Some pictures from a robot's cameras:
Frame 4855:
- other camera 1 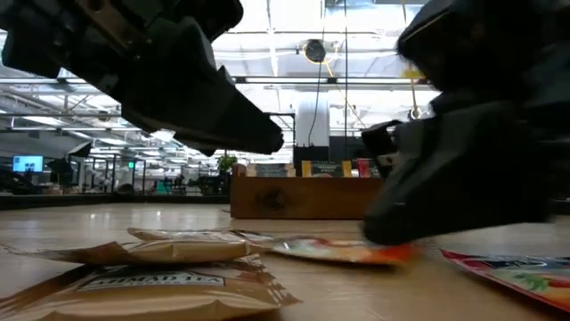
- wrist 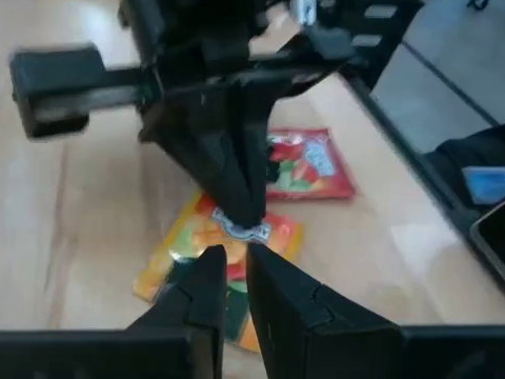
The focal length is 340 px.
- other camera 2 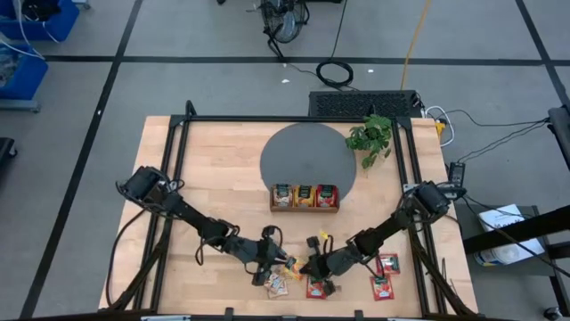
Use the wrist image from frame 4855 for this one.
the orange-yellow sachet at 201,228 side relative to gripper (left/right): Left.
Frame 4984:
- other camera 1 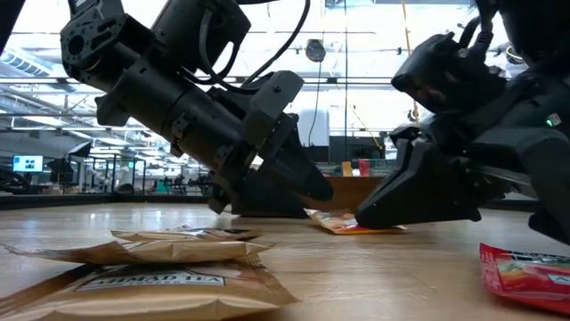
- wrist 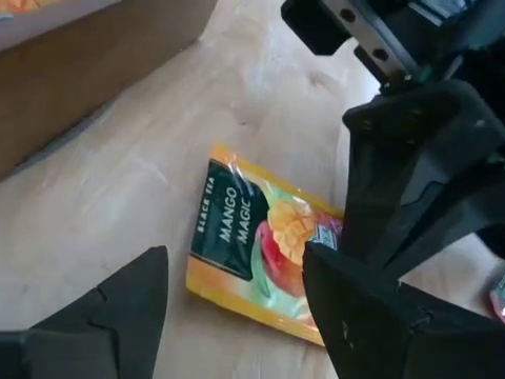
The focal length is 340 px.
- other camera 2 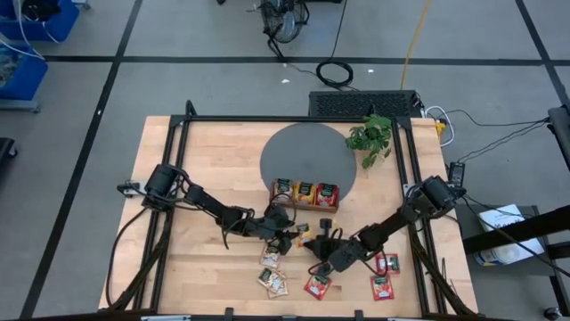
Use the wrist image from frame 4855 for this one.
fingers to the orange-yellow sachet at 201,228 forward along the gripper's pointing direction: 2.6 inches.
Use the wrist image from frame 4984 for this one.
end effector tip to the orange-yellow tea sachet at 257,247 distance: 1.1 inches.
